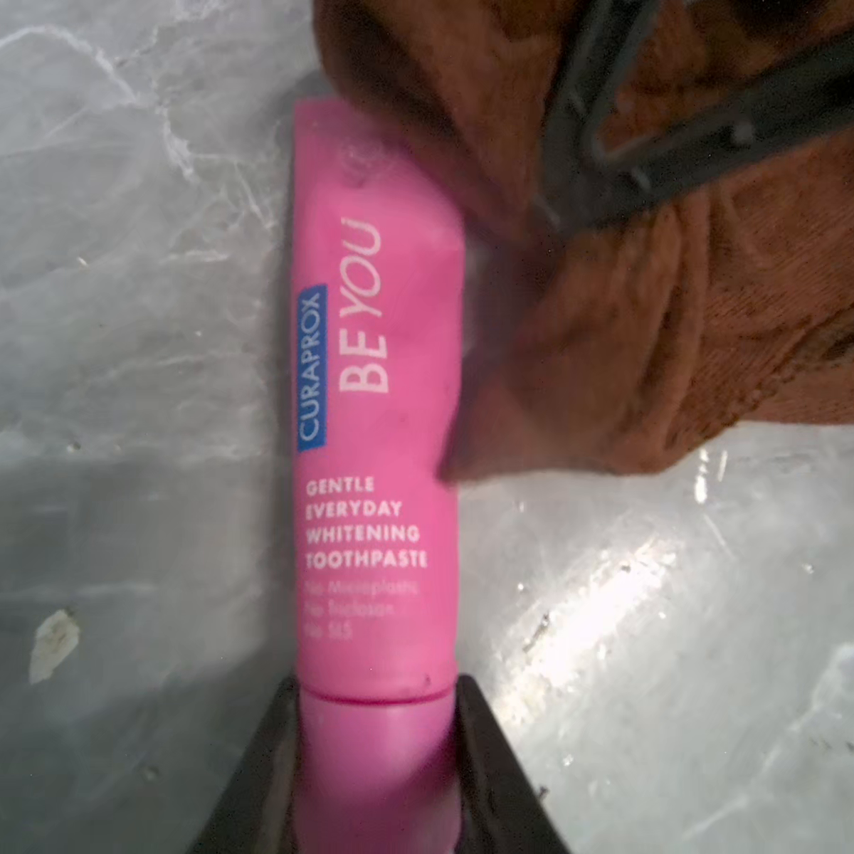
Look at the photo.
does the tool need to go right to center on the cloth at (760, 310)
Yes
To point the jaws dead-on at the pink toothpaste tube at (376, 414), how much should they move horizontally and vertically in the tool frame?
Left: 0.003 m, then up: 0.050 m
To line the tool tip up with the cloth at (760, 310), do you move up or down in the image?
Up
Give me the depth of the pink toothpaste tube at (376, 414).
0.088 m
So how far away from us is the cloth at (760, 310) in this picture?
0.110 m
